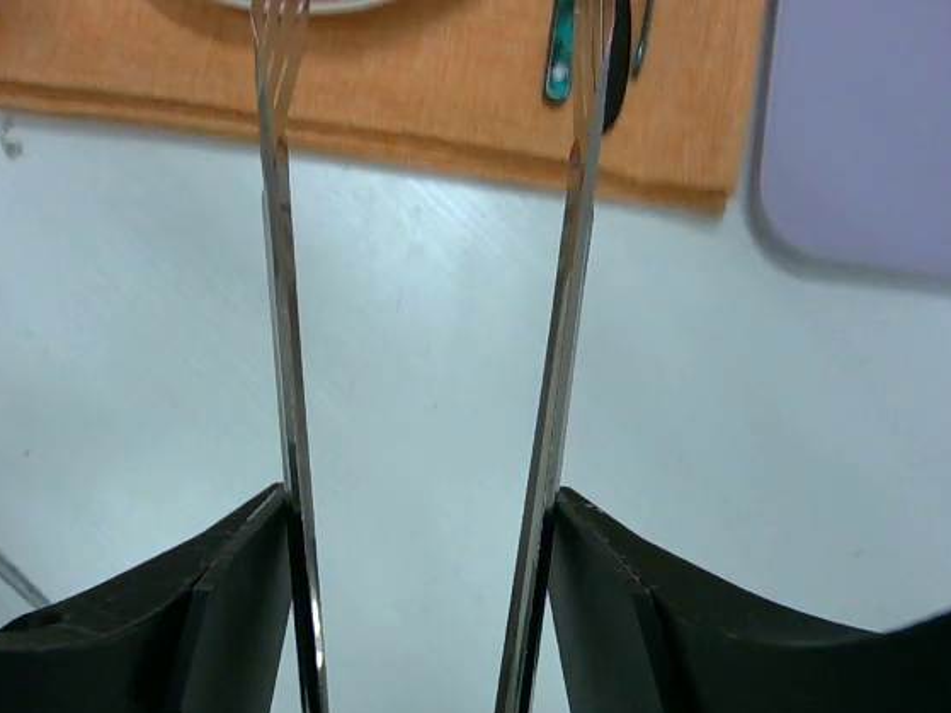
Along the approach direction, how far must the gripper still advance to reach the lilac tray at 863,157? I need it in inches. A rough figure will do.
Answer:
About 8 in, forward only.
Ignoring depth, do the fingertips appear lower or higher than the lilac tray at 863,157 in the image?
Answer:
The fingertips are lower in the image.
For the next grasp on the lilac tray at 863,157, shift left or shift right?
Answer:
For the lilac tray at 863,157, it's right.
